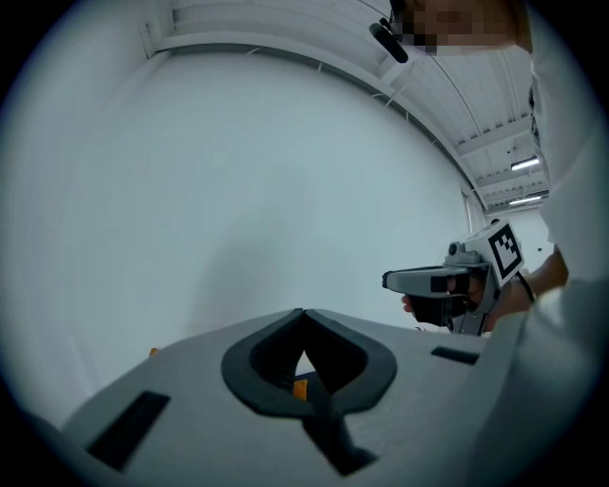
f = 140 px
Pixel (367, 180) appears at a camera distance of 78.8 cm.
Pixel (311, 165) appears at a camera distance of 66.3 cm.
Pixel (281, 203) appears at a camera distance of 59.1 cm.
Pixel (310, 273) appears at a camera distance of 60.5 cm.
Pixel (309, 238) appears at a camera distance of 61.9 cm.
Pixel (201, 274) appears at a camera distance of 45.7 cm.
